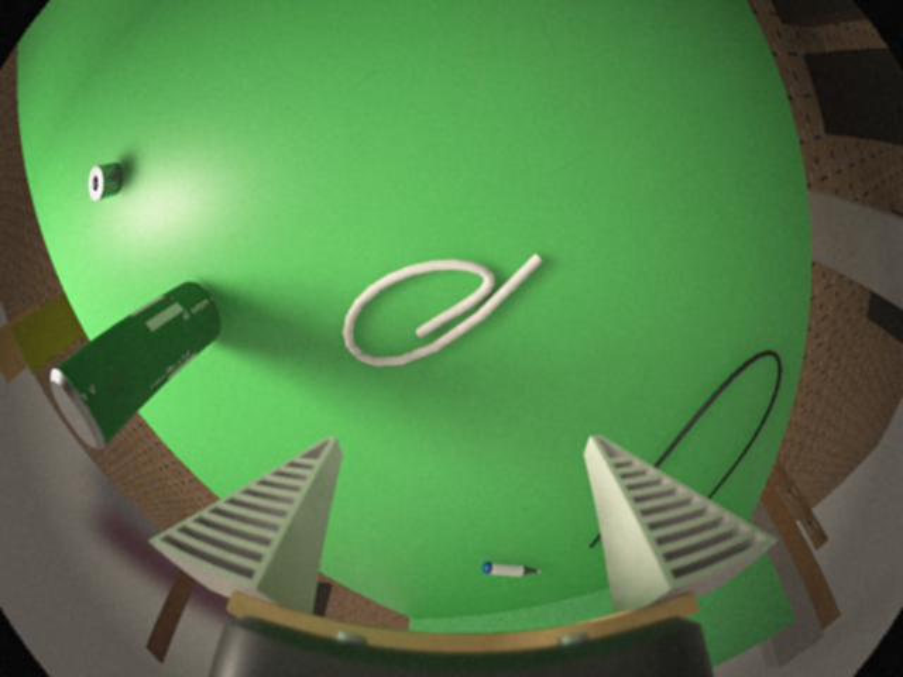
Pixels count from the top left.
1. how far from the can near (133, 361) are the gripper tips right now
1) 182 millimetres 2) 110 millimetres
1
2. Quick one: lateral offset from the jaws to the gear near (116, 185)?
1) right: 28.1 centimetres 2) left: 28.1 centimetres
2
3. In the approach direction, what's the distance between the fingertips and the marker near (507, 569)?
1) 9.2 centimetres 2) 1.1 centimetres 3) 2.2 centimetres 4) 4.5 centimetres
1
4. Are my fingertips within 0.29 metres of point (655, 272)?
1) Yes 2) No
1
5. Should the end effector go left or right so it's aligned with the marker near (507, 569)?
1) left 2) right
2
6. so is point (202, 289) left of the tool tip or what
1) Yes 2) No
1
